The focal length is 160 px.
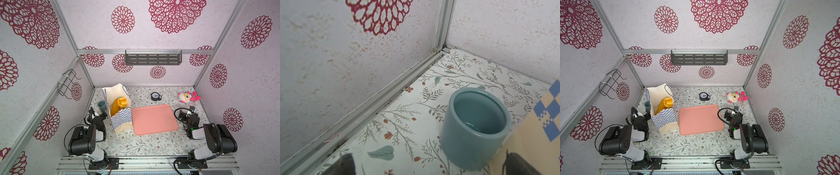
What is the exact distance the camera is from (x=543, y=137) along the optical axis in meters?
0.135

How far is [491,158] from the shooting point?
0.205 m

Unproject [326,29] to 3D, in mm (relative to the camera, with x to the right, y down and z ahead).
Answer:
(-125, -74, 219)

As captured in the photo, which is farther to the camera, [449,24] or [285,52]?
[449,24]

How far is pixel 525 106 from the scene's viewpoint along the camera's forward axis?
12.40 inches

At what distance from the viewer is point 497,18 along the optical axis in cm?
41.5

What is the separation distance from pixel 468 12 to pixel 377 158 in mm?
425

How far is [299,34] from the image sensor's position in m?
0.197

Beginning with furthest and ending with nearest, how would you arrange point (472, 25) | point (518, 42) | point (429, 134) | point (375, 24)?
point (472, 25)
point (518, 42)
point (375, 24)
point (429, 134)

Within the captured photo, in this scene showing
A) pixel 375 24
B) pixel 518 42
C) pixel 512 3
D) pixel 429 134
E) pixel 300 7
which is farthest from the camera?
pixel 518 42

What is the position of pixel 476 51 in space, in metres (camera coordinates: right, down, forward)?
(0.181, -0.110, 0.494)

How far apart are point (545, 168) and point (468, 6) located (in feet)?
1.404

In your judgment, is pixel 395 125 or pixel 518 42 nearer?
pixel 395 125

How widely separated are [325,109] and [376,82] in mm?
106

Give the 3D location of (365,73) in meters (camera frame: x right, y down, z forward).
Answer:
(-0.104, -0.026, 0.314)

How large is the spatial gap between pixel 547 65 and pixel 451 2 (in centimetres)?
31.5

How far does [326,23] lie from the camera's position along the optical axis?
216 mm

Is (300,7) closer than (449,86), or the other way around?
(300,7)

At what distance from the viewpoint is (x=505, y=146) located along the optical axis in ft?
0.615

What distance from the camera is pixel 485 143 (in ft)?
0.571

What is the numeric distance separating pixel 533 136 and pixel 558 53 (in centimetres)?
36.1

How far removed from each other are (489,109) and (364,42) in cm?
22.8

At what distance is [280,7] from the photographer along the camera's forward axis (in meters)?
0.171
